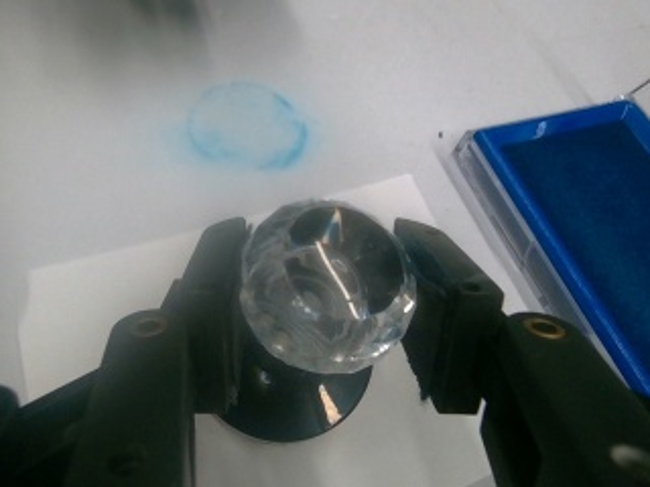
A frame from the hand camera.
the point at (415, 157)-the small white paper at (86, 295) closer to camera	The small white paper at (86, 295).
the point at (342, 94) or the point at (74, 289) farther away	The point at (342, 94).
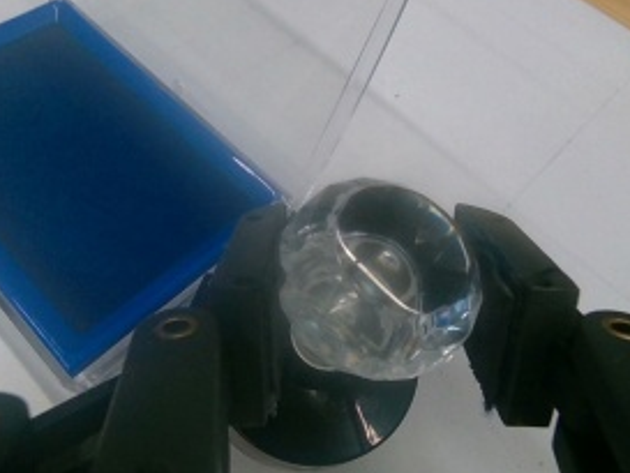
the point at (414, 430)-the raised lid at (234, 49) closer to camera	The point at (414, 430).
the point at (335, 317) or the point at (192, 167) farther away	The point at (192, 167).
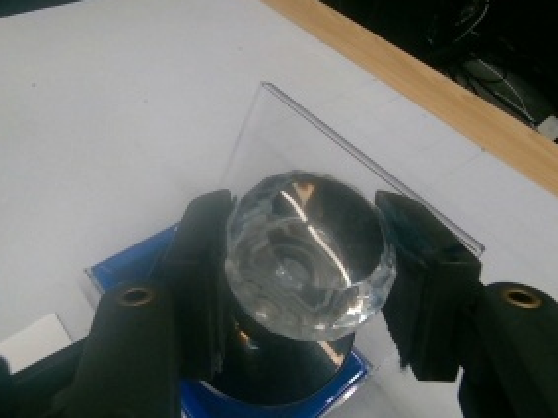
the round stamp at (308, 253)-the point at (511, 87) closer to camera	The round stamp at (308, 253).
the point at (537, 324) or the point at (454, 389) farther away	The point at (454, 389).
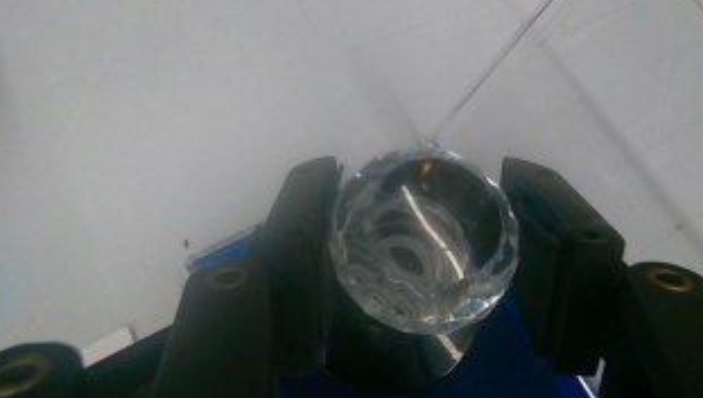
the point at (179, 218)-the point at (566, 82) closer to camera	The point at (179, 218).
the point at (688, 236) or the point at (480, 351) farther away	The point at (688, 236).
